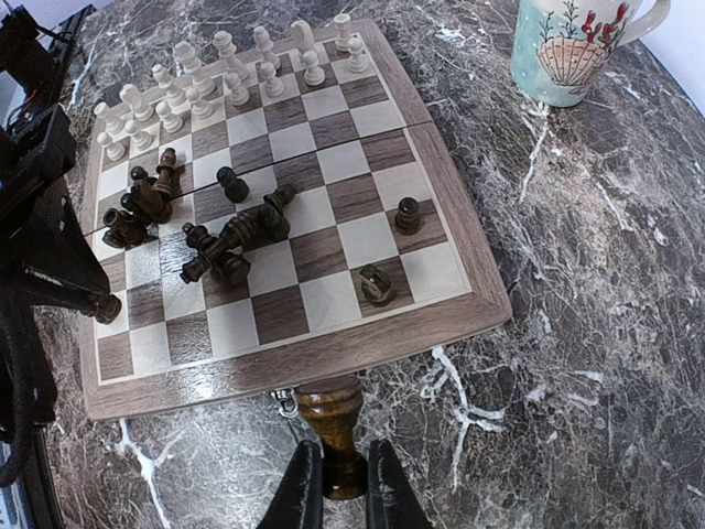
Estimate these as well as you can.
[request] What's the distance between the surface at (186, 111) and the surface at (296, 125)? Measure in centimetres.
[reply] 11
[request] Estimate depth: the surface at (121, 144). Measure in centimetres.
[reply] 27
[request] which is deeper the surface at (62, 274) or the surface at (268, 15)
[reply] surface at (268, 15)
